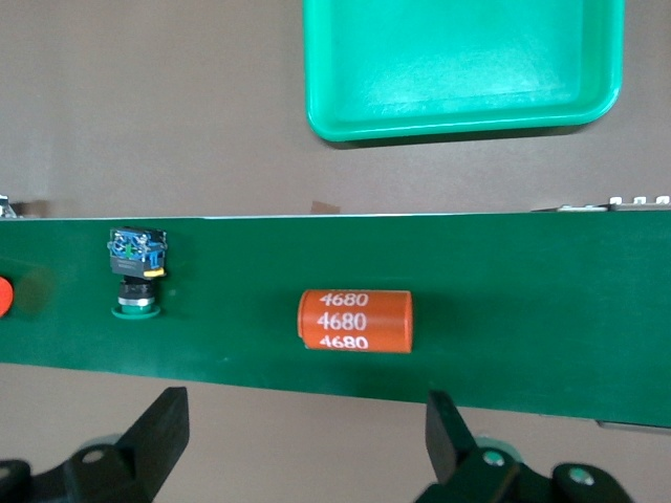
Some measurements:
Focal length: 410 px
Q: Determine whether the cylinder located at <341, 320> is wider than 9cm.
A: No.
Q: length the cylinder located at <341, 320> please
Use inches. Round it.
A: 3in.
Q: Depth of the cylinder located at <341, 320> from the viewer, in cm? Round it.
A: 26cm.
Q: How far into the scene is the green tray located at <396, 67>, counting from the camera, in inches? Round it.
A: 14in.
